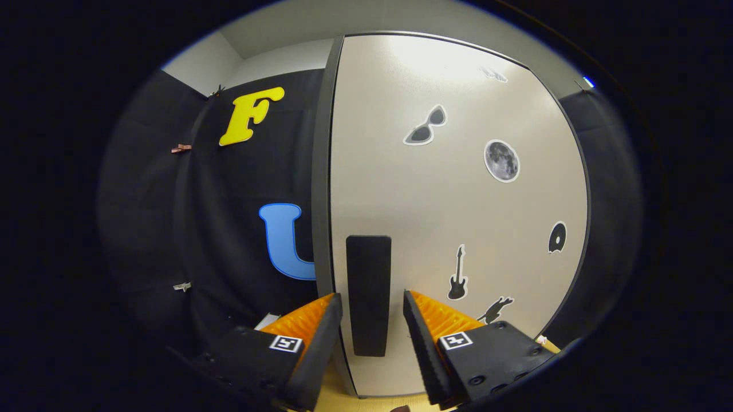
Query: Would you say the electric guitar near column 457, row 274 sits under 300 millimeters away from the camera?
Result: Yes.
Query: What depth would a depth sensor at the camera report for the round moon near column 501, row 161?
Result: Looks like 144 millimeters.
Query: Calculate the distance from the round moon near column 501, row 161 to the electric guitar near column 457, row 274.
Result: approx 131 millimeters
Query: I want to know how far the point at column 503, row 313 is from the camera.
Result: Maybe 149 millimeters.
